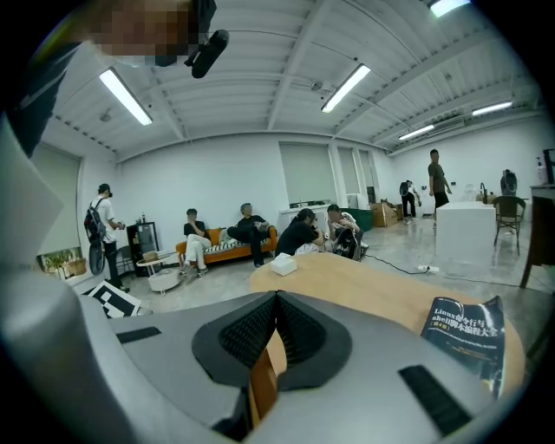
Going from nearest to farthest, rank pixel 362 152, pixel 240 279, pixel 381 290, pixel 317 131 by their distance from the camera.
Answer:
1. pixel 381 290
2. pixel 240 279
3. pixel 317 131
4. pixel 362 152

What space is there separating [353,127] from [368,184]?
1.890m

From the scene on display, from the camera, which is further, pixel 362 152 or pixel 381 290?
pixel 362 152

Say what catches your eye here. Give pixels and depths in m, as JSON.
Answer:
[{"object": "orange sofa", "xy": [218, 247], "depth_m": 1.959}]

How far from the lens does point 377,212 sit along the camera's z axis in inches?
122.22

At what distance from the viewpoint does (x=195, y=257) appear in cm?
166.4

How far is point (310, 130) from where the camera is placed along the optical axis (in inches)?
108.83

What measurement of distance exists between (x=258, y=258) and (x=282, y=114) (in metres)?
2.879

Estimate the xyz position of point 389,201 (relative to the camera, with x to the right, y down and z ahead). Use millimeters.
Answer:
(4082, -868, 3876)

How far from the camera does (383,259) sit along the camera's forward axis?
1.358 metres

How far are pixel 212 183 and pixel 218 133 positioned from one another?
1.080 meters

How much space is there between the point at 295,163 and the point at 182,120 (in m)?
2.634

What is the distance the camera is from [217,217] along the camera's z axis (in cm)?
251.2

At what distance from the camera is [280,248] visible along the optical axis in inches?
58.03

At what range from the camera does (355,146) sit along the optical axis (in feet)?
11.272

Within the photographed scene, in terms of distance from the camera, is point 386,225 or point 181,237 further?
point 386,225

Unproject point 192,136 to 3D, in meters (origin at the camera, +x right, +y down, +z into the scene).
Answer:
(-1.744, -1.838, 2.125)

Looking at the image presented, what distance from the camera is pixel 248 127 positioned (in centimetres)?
239.3
